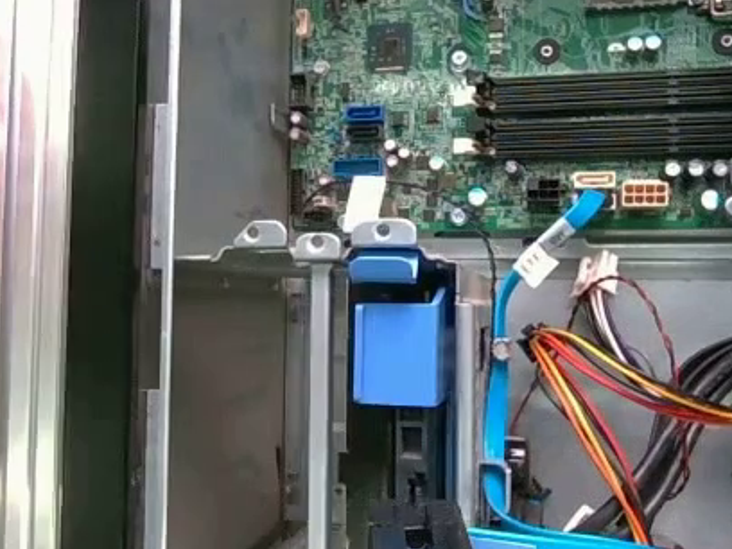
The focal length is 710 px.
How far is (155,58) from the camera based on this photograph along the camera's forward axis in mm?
192

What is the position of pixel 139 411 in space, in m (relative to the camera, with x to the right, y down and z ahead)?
(-0.060, 0.036, 0.188)

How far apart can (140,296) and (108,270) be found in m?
0.011

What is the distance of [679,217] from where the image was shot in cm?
30.1

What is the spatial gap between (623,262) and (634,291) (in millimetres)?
14

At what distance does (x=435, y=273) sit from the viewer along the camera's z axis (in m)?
0.189

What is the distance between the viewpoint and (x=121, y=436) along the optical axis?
0.184m

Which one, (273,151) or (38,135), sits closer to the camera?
(273,151)

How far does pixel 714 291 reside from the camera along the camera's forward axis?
1.005 feet

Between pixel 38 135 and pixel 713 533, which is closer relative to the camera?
pixel 713 533

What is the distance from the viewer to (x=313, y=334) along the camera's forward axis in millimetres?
193

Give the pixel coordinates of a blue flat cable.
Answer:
[497, 388]

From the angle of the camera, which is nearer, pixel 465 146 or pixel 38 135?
pixel 465 146

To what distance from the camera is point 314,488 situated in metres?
0.191

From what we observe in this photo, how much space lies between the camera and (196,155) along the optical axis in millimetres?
260

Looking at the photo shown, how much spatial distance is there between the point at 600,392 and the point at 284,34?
0.729 ft

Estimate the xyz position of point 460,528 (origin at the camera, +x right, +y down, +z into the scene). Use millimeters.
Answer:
(19, 51, 142)

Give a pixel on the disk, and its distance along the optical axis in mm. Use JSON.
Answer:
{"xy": [397, 341], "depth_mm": 184}

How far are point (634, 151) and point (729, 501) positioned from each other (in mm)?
158
